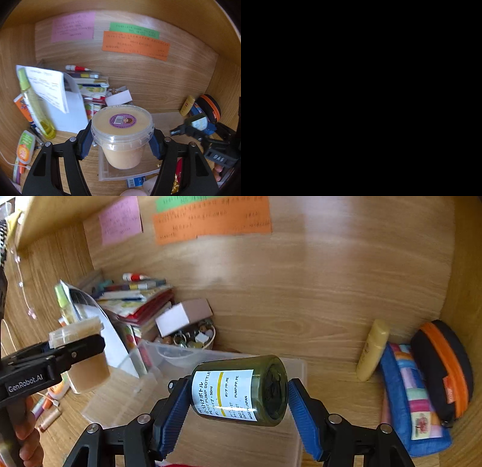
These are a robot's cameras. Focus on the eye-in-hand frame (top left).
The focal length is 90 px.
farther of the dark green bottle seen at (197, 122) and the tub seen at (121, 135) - the dark green bottle
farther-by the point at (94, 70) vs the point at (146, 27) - 0.073 m
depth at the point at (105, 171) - 0.163 m
